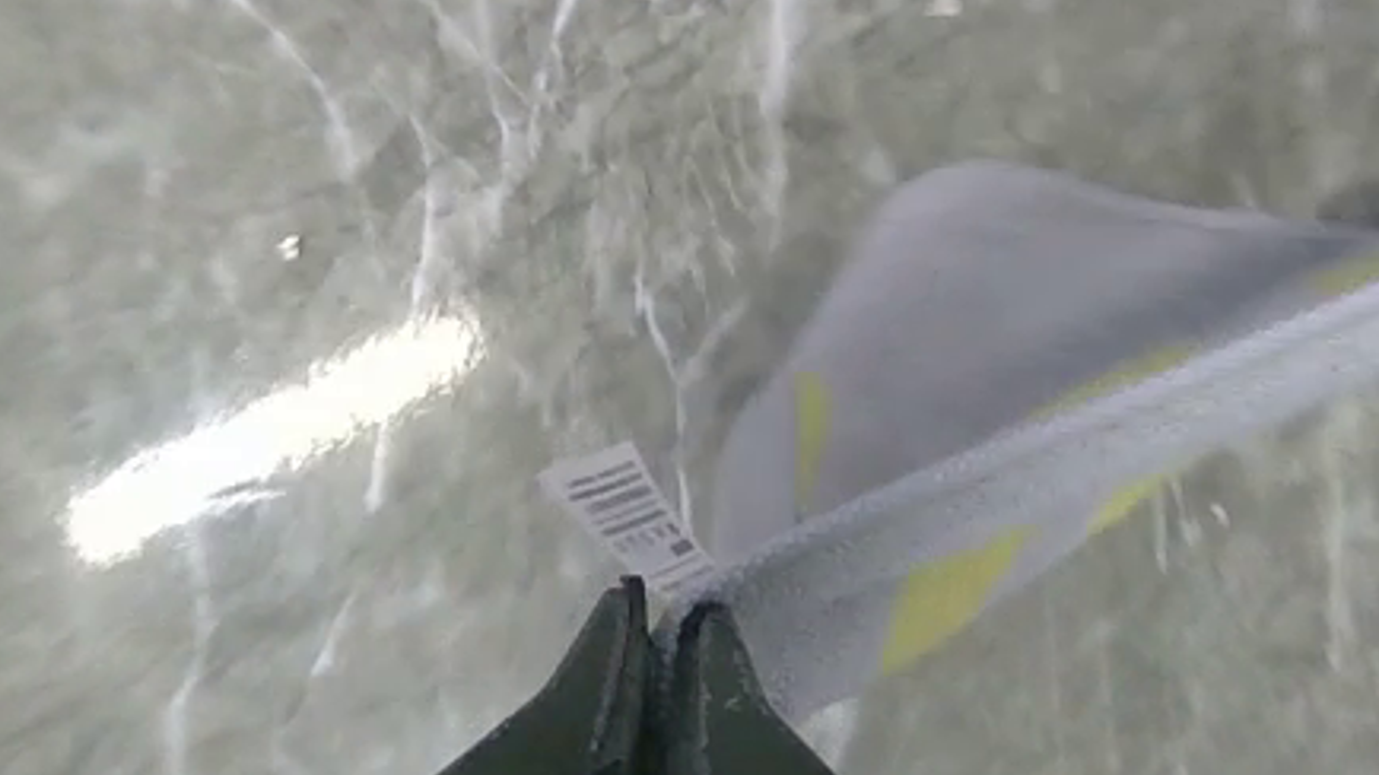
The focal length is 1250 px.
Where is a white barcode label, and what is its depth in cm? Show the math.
Location: (608, 487)
Edge pixels: (599, 542), (662, 499)
Size in pixels = √((662 - 599)² + (542 - 499)²) = 76 px
True size ≈ 2.0 cm
Distance = focal length × true size / size in pixels = 1250 × 2.0 / 76 = 32.9 cm
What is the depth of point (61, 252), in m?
0.30
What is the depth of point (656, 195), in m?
0.32
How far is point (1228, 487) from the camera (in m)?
0.35
